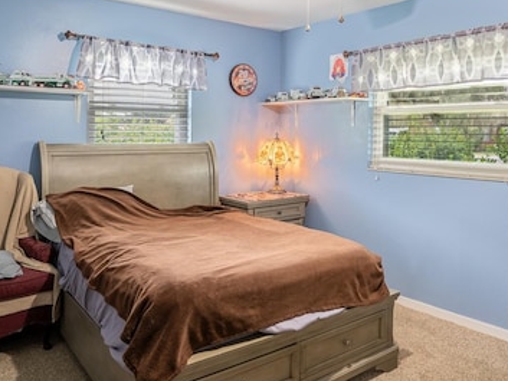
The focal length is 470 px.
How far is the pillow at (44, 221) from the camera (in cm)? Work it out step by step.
Endpoints: (42, 199), (54, 243)
Actual size ≈ 30.4 cm
Apparent size = √((54 - 42)² + (243 - 199)²) = 46 px
Depth = focal length × actual size / apparent size = 470 × 30.4 / 46 = 310.6 cm
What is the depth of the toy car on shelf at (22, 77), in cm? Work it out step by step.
Endpoints: (7, 78), (33, 79)
Actual size ≈ 19.2 cm
Apparent size = √((33 - 7)² + (79 - 78)²) = 26 px
Depth = focal length × actual size / apparent size = 470 × 19.2 / 26 = 347.1 cm
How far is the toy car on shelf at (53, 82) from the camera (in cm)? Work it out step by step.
Endpoints: (32, 81), (75, 81)
Actual size ≈ 31.9 cm
Apparent size = 75 - 32 = 43 px
Depth = focal length × actual size / apparent size = 470 × 31.9 / 43 = 348.7 cm
